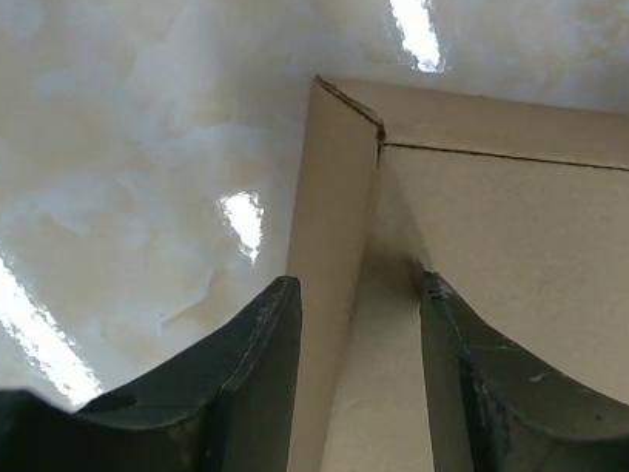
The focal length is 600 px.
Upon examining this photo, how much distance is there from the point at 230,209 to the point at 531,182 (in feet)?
0.313

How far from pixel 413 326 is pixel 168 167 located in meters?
0.088

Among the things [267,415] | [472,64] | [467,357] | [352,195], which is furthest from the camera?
[472,64]

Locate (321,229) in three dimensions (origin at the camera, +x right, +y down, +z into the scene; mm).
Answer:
(2, -2, 171)

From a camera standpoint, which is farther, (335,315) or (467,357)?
(335,315)

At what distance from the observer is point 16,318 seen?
193mm

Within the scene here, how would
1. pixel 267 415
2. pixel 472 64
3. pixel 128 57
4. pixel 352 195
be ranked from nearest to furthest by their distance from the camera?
pixel 267 415 < pixel 352 195 < pixel 128 57 < pixel 472 64

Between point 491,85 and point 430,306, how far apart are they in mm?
103

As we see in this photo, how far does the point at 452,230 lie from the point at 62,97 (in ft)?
0.370

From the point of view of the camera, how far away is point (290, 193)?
198 millimetres

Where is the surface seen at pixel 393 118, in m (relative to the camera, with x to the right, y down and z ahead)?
(0.018, -0.027, 0.136)

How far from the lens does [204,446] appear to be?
7.2 centimetres

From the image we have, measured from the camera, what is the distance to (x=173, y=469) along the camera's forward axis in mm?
61

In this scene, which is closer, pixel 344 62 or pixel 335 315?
pixel 335 315

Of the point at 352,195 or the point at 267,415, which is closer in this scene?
the point at 267,415

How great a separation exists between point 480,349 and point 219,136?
0.115m

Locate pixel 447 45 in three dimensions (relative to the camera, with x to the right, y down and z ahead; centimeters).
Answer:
(4.3, -6.1, 18.9)

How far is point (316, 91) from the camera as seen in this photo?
17.9 cm

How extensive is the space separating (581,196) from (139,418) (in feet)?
0.395

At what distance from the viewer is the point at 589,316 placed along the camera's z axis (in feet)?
0.536

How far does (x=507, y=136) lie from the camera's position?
0.465 ft

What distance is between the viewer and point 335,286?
158mm

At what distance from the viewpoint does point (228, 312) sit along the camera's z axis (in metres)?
0.210
